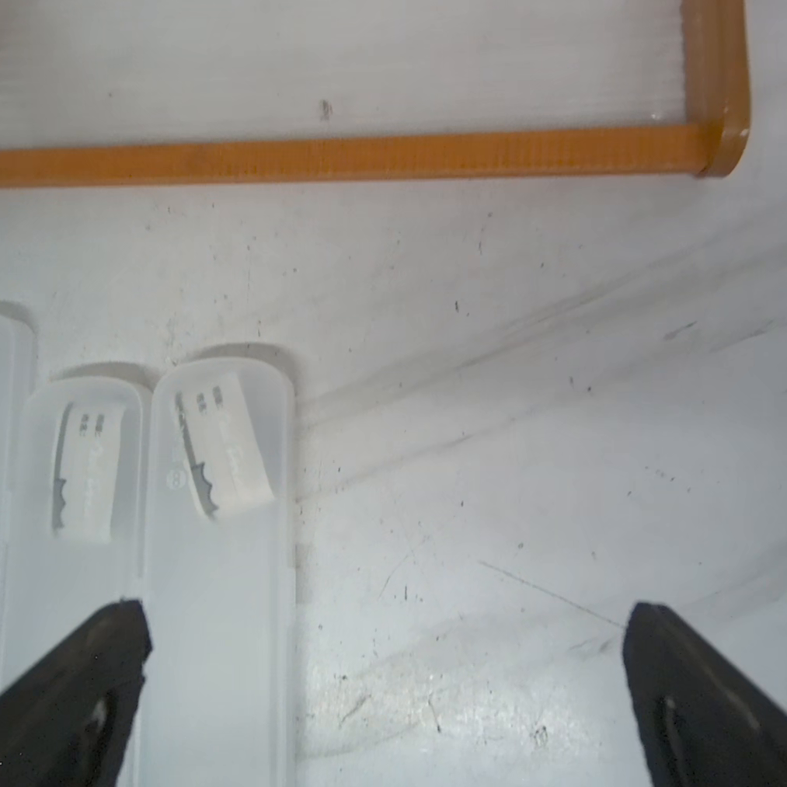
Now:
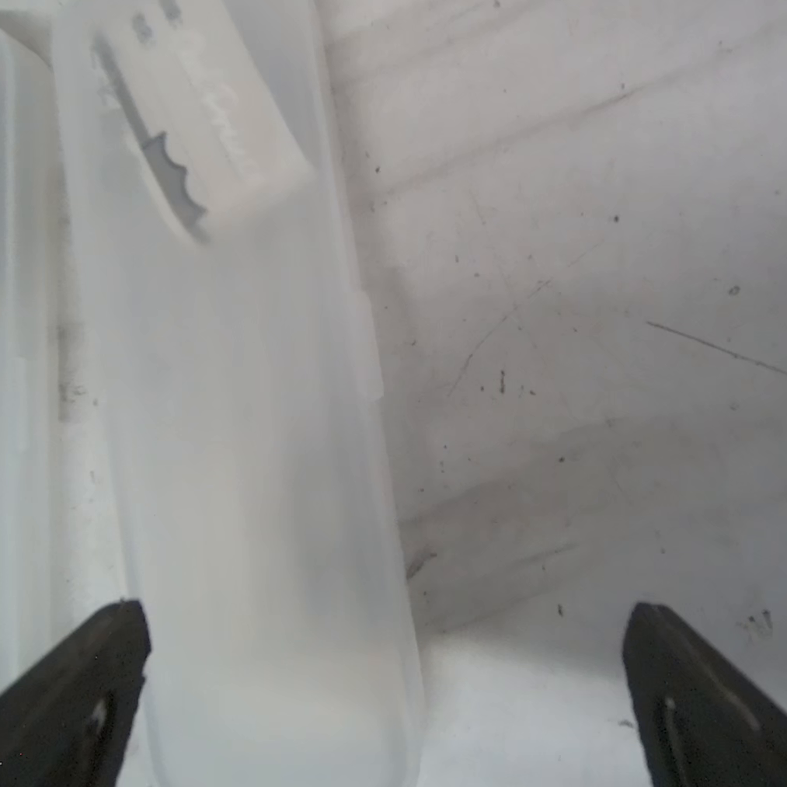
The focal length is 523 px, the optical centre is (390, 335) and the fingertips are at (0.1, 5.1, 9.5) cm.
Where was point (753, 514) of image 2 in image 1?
[535, 670]
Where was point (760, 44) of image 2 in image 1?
[528, 417]
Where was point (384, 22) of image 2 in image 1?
[341, 389]
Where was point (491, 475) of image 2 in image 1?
[400, 647]
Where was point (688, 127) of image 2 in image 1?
[496, 457]
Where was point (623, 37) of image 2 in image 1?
[463, 408]
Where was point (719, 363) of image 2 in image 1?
[515, 585]
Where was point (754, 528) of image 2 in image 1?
[536, 678]
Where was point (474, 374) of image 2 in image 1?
[390, 588]
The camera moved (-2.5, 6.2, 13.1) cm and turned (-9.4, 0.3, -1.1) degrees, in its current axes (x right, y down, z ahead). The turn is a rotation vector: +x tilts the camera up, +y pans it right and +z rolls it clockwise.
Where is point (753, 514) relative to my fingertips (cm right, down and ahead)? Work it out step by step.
Match in image 1: (535, 670)
Lens distortion: small
With the camera's turn undone = (535, 670) rotated by (9.4, -0.3, 1.1) degrees = (515, 562)
Parallax in x = 515 - 753 = -238 px
Pixels from centre = 515 - 390 = 125 px
Depth = (focal length · move right - pixels from centre · move ahead) / parallax = (523 · (-2.5) - 125 · 13.1) / (-238) = (-1307.5 - 1637.5) / (-238) = -2945 / (-238) = 12.4 cm
Right of the camera ≈ 8.6 cm
Down from the camera ≈ 4.0 cm
Offset = (right, down, depth) - fingertips = (8.6, 4.0, 12.4) - (0.1, 5.1, 9.5) = (8.5, -1.1, 2.9) cm
Is that point where the fingertips would close? no
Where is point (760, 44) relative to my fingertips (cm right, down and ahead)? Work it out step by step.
Match in image 1: (528, 417)
Lens distortion: small, but non-square pixels can throw off triangulation
Depth ≈ 12.7 cm
Right of the camera ≈ 9.0 cm
Down from the camera ≈ -6.6 cm
Offset = (right, down, depth) - fingertips = (9.0, -6.6, 12.7) - (0.1, 5.1, 9.5) = (8.9, -11.7, 3.2) cm
Is that point where the fingertips would close? no
